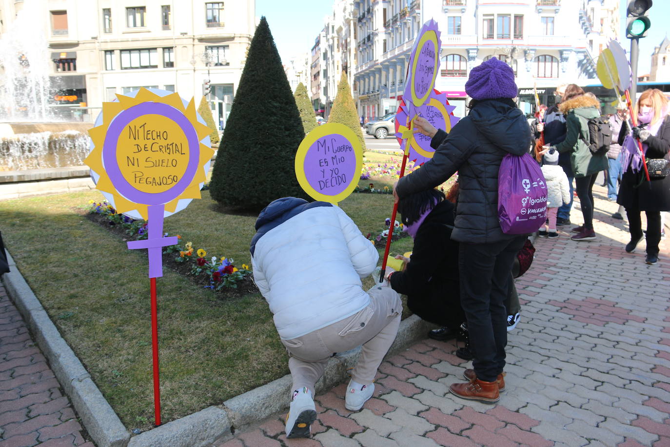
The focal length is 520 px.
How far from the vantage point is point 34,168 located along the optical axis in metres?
12.1

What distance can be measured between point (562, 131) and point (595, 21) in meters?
74.5

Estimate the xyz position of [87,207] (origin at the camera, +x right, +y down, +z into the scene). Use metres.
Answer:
(-4.00, -0.26, 8.38)

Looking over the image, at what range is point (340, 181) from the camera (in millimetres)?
3775

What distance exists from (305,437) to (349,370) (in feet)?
2.48

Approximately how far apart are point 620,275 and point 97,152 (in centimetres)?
556

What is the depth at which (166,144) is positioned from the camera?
2.66 metres

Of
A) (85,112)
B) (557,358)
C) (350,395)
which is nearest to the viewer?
(350,395)

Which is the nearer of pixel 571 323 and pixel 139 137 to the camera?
pixel 139 137

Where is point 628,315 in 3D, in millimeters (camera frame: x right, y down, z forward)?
(2616, 823, 4625)

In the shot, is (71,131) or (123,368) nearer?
(123,368)

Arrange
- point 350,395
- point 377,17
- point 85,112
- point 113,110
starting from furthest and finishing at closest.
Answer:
point 377,17 > point 85,112 > point 350,395 > point 113,110

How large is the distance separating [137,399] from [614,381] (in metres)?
3.00

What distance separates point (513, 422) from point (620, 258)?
4.42 meters

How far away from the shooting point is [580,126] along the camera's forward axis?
7.08 m

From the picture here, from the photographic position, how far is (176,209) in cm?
276

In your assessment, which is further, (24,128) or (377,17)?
(377,17)

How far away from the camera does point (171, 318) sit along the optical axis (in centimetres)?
409

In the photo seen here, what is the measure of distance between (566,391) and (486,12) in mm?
50552

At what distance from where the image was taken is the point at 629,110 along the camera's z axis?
5.45 m

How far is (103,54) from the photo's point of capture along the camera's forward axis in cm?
4628

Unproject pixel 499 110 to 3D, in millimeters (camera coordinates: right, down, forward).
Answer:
(913, -626, 2883)

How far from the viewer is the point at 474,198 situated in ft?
9.60
